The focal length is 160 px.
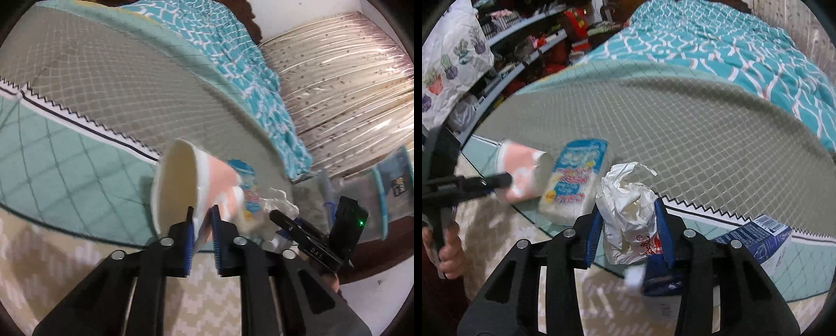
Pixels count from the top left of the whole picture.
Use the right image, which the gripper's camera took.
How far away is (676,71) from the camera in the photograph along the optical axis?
271 millimetres

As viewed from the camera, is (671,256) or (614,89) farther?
(614,89)

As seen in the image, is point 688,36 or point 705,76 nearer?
point 705,76

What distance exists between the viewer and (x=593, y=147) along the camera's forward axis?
175 millimetres

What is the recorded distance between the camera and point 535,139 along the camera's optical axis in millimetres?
263

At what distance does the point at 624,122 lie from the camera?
0.240m

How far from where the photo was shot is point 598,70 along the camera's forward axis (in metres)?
0.346

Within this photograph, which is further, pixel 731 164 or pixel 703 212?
pixel 731 164

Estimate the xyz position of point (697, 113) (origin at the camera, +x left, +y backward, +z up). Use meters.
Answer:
(-0.106, -0.223, 0.083)

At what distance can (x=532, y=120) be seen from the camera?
310 mm

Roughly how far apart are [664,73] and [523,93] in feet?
1.672

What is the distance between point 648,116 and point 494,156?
0.344 meters

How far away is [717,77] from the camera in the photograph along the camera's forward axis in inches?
9.05

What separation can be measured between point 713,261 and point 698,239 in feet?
0.048

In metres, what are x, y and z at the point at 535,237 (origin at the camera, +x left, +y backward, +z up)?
(0.116, -0.161, -0.089)

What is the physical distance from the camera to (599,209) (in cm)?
10.1

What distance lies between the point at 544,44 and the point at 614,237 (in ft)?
5.773

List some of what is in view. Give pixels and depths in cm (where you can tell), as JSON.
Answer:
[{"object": "plant-print white bag", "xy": [451, 59]}, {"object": "dark blue carton", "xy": [758, 241]}, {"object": "teal patterned blanket", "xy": [733, 46]}, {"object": "crumpled white plastic bag", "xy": [629, 196], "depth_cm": 10.4}]
